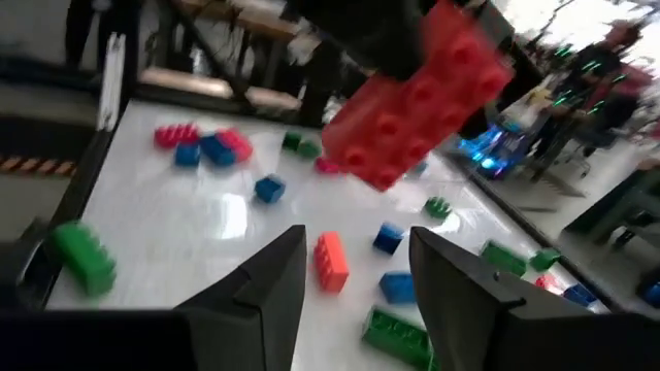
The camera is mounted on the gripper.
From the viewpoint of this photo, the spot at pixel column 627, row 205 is 3135 mm away.
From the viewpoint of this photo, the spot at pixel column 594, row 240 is 3271 mm away.
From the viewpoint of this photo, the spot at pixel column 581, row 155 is 3986 mm away.
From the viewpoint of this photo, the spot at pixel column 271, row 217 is 454 mm away.
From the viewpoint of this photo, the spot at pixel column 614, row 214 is 3221 mm away.
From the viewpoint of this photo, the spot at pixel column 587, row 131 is 3732 mm away.
